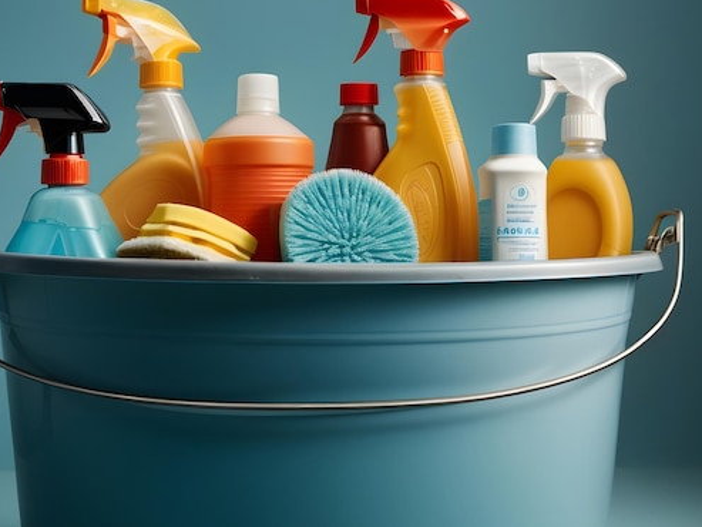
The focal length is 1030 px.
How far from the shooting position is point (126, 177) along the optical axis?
0.98 m

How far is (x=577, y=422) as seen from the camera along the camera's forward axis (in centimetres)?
82

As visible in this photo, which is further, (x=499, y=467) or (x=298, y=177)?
(x=298, y=177)

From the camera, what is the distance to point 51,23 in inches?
57.9

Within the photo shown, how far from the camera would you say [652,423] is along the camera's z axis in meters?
1.56

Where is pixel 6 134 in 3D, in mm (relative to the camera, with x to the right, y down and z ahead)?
(-315, -118, 934)

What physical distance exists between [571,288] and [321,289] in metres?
0.20

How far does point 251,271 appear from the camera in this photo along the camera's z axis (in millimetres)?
669

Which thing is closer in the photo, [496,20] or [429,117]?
[429,117]

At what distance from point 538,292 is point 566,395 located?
10 centimetres

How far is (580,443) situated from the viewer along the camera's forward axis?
0.82 meters

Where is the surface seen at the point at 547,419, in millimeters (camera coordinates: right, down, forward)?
(149, 118, 789)

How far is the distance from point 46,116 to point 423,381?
0.42 metres

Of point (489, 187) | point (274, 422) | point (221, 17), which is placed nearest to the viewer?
point (274, 422)

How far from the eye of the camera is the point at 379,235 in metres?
0.82

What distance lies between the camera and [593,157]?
96cm

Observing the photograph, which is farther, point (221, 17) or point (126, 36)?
point (221, 17)

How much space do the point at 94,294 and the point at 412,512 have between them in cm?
28

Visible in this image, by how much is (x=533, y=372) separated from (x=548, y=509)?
116 millimetres

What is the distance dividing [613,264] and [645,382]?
2.75ft

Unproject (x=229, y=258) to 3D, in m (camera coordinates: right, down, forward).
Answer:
(-0.09, 0.00, 0.80)

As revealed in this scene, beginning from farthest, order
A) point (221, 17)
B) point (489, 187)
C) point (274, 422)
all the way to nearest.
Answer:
point (221, 17) → point (489, 187) → point (274, 422)

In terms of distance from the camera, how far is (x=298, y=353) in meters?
0.71
